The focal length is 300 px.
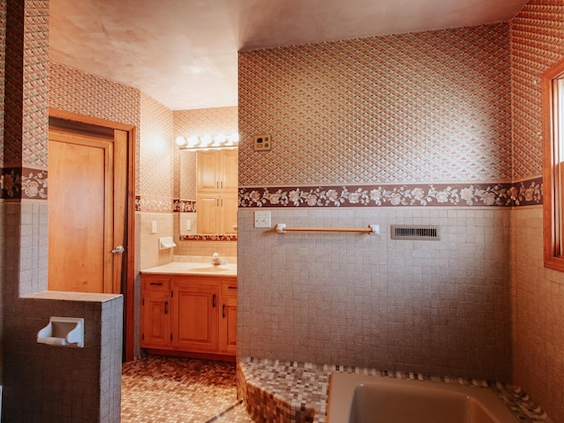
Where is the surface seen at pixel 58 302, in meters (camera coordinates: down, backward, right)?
(0.42, -1.38, -1.02)

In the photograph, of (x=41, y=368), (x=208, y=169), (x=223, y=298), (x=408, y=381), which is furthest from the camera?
(x=208, y=169)

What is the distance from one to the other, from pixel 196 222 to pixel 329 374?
197 cm

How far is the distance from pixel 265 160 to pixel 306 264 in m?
0.76

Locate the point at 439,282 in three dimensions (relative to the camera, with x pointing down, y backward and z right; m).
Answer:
(0.44, -1.85, 0.97)

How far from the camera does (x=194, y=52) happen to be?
2138 mm

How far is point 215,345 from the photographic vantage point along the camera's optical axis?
256cm

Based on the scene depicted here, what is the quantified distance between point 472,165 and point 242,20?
1.64 metres

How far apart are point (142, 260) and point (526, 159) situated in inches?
115

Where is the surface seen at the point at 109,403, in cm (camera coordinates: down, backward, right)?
(88, -139, -79)

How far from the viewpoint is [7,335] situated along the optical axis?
4.66ft

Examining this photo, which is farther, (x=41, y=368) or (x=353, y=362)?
(x=353, y=362)

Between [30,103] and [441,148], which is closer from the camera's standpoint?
[30,103]

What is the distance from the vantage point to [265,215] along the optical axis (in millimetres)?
2085

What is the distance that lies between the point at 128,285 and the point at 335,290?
6.00ft

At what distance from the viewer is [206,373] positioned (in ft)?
7.98

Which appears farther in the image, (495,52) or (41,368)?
(495,52)

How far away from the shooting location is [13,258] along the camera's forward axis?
4.62ft

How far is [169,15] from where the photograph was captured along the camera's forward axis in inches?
68.6

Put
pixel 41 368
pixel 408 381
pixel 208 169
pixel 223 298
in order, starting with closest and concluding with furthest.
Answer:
pixel 41 368 < pixel 408 381 < pixel 223 298 < pixel 208 169

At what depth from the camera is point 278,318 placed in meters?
2.05

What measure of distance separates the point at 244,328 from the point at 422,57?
6.98ft

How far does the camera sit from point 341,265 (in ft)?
6.47
